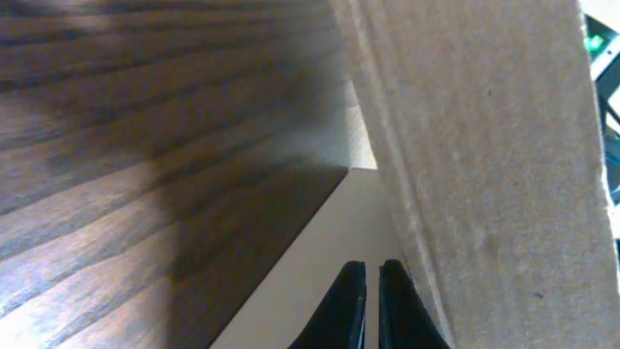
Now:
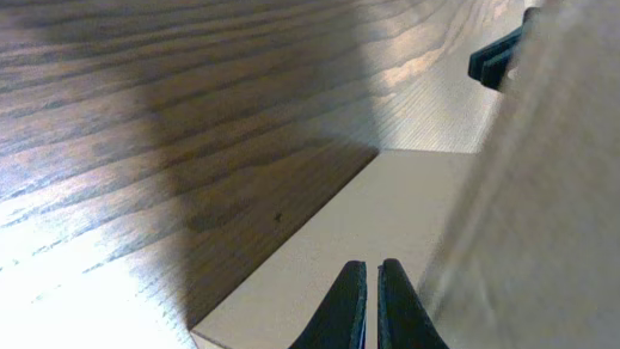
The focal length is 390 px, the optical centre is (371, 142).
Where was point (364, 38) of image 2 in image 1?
[340, 43]
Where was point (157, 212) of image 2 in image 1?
[130, 257]
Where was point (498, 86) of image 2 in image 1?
hidden
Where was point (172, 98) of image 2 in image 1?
[160, 93]
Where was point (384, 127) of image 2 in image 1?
[350, 142]
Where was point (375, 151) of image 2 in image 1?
[344, 170]
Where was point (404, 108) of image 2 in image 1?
[364, 122]
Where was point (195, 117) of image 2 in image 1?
[184, 122]
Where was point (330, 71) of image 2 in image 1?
[312, 75]
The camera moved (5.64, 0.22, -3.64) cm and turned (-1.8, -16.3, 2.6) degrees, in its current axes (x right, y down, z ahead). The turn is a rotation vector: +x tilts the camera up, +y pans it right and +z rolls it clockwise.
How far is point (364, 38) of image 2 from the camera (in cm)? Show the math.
Match in image 1: (340, 43)
Lens distortion: small
Corrected for the turn = (340, 43) rotated by (1.8, 16.3, -2.6) degrees = (447, 27)
Shift in x = 447 - 364 = 83 px
Pixels from centre = 447 - 371 = 76 px
Depth = (focal length · move right - pixels from centre · move ahead) / shift = (390 · 5.64 - 76 · (-3.64)) / 83 = (2199.6 - (-276.64)) / 83 = 2476.24 / 83 = 29.8 cm
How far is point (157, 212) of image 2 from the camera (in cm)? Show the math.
Match in image 1: (130, 257)
Lens distortion: small
Corrected for the turn = (130, 257) rotated by (1.8, 16.3, -2.6) degrees = (269, 238)
Shift in x = 269 - 157 = 112 px
Pixels from centre = 269 - 371 = -102 px
Depth = (focal length · move right - pixels from centre · move ahead) / shift = (390 · 5.64 - (-102) · (-3.64)) / 112 = (2199.6 - 371.28) / 112 = 1828.32 / 112 = 16.3 cm
